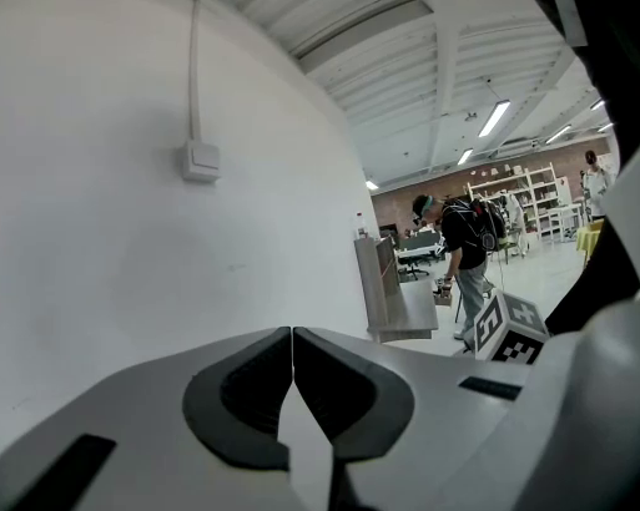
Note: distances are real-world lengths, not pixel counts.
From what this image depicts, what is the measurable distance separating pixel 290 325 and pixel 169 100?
28.83 inches

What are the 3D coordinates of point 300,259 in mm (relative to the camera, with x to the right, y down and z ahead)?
(-72, 17, 686)

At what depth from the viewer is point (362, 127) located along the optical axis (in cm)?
239.7

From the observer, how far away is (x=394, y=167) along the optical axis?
4258 millimetres

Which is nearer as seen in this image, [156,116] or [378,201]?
[156,116]

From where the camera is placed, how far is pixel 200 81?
1.155 feet

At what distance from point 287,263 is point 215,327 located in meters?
0.31

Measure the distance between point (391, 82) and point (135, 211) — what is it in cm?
253.8

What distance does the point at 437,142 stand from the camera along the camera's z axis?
3192 mm

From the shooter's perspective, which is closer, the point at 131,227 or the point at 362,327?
the point at 131,227

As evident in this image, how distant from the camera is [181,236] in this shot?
12.80 inches

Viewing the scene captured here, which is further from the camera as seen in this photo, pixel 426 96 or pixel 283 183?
pixel 426 96

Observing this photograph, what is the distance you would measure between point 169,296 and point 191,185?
0.817 ft

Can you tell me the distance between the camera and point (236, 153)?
47.4 cm

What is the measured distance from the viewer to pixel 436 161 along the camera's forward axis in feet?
13.81

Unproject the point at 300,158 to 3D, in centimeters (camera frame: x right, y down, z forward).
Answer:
(-8.6, -45.1, 80.6)

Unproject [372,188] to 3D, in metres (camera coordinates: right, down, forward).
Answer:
(1.584, -1.944, 5.328)

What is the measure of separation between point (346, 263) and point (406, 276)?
3465 millimetres

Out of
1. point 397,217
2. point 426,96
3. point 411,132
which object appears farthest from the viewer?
point 397,217

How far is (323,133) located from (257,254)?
1.09 meters

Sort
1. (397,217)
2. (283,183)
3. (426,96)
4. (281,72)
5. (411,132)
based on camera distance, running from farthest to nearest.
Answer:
(397,217) → (411,132) → (426,96) → (281,72) → (283,183)

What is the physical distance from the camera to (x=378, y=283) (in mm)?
1183

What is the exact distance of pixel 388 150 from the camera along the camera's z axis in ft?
10.77
